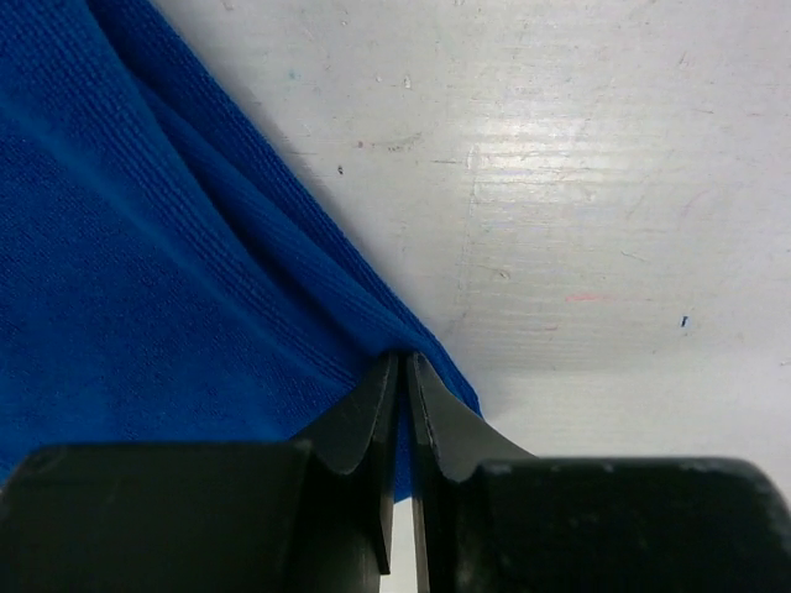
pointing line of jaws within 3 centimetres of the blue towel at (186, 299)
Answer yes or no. No.
